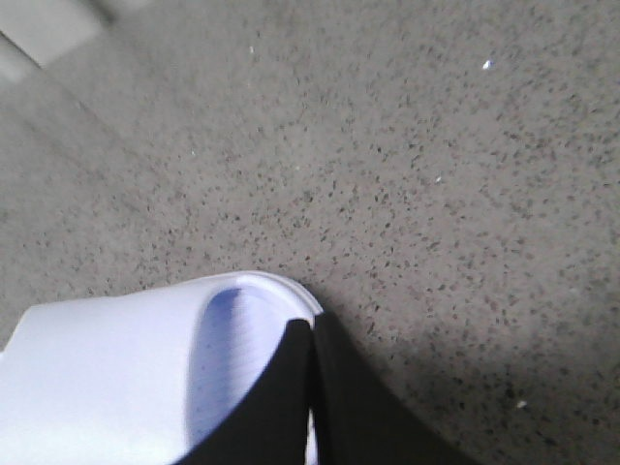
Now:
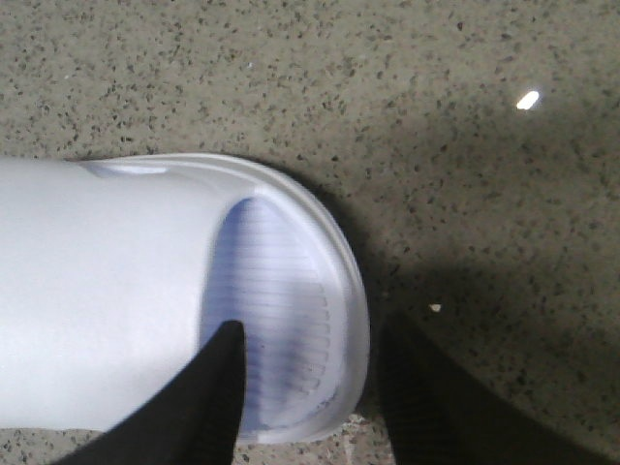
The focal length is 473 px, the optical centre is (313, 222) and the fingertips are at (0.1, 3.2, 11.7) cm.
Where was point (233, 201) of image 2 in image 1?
[219, 290]
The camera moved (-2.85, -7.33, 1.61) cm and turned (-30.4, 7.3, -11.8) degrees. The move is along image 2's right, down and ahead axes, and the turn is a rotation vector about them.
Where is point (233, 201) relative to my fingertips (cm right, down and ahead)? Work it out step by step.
In image 1: (219, 290)
Lens distortion: small
With the camera's turn undone = (219, 290) rotated by (30.4, -7.3, 11.8) degrees = (157, -3)
Parallax in y = -3 − 201 = -204 px
Pixels from centre = -3 − 222 = -225 px
Depth = (focal length × move down − pixels from centre × move ahead) ÷ parallax = (473 × (-7.33) − (-225) × 1.61) ÷ (-204) = (-3467.09 − (-362.25)) ÷ (-204) = -3104.84 ÷ (-204) = 15.2 cm
Right of the camera = (x − centre x) × depth ÷ focal length = (233 − 313) × 15.2 ÷ 473 = -2.6 cm
Down from the camera = (y − centre y) × depth ÷ focal length = (201 − 222) × 15.2 ÷ 473 = -0.7 cm
From the fingertips = (right, down, depth) − fingertips = (-2.6, -0.7, 15.2) − (0.1, 3.2, 11.7) = (-2.7, -3.9, 3.5) cm
Between the fingers? no
